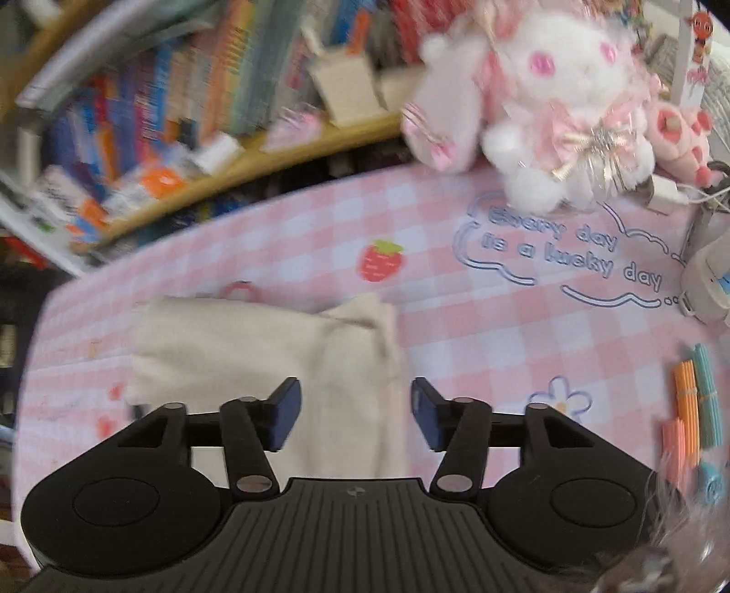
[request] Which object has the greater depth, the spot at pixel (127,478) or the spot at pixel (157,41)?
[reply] the spot at pixel (157,41)
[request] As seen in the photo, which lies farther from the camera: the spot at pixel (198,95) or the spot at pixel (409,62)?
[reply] the spot at pixel (198,95)
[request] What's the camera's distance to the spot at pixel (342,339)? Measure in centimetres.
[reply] 25.0 cm
